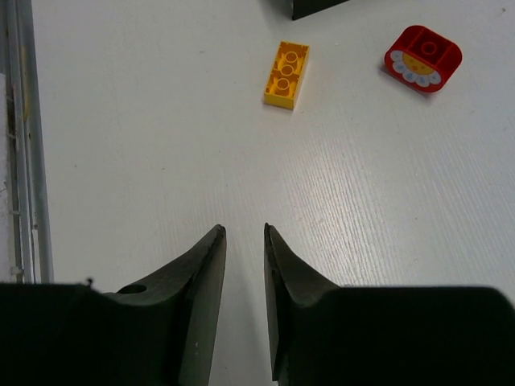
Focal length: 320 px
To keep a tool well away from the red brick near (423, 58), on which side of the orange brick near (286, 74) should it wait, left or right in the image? Left.
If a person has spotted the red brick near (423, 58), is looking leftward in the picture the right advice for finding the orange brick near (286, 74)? Yes.
